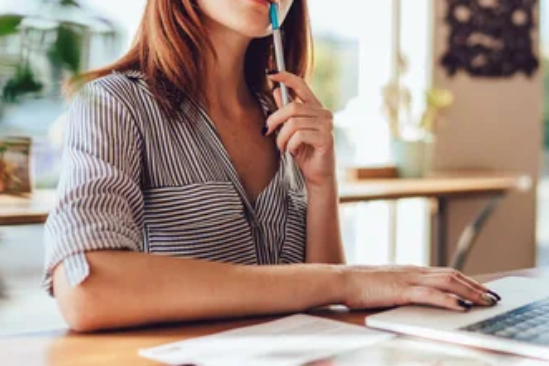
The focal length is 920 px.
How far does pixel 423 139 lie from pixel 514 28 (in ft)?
3.52

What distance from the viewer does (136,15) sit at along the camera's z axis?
3.46 m

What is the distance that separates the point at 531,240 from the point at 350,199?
182 cm

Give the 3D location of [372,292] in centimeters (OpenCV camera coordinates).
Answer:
(12, 14, 117)

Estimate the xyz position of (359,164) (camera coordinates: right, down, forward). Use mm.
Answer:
(336, -72, 3631)

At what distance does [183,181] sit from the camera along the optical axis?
145 centimetres

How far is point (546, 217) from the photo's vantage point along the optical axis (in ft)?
16.2

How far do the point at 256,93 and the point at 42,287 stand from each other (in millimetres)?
672

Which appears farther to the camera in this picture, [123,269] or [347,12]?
[347,12]

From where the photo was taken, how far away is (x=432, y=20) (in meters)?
4.07

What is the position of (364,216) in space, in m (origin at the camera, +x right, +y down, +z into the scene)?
(0.41, 0.15, 4.23)

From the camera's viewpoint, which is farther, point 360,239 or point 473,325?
point 360,239

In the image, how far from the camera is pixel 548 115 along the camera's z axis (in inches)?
191

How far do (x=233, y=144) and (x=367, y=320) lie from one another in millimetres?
601

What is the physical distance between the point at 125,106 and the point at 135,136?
0.16 feet

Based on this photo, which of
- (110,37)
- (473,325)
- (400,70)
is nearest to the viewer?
(110,37)

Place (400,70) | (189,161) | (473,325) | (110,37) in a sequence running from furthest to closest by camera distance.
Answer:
1. (400,70)
2. (189,161)
3. (473,325)
4. (110,37)

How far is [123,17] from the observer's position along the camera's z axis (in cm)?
349

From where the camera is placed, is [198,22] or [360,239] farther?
[360,239]

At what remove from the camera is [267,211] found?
157 cm

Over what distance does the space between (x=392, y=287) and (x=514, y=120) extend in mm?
3416

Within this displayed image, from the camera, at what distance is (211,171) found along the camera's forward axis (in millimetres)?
1489

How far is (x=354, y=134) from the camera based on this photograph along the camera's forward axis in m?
4.11
